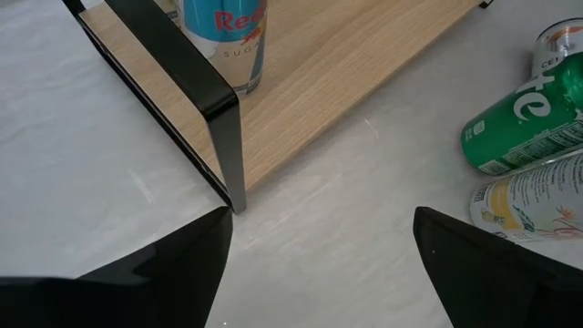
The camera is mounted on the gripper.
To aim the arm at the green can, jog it 16.8cm right and 0.4cm up.
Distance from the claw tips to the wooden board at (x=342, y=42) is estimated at 19.9cm.
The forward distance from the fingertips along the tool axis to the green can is 12.6cm.
